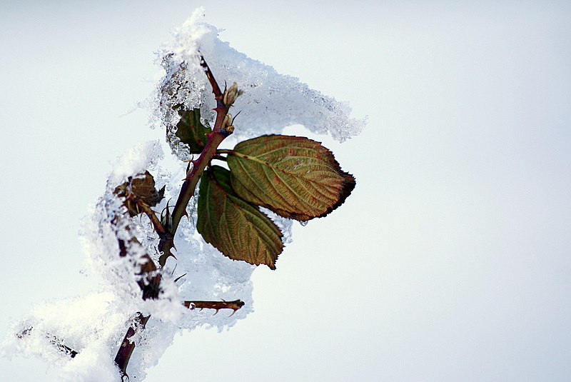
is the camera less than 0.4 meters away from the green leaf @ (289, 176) yes
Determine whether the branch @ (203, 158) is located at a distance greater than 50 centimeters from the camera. no
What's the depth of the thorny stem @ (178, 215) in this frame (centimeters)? approx. 30.1 centimeters
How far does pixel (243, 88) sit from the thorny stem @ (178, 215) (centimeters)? approx. 6.0 centimeters
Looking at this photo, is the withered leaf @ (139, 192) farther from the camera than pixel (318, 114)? no
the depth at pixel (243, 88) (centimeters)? approx. 31.4 centimeters
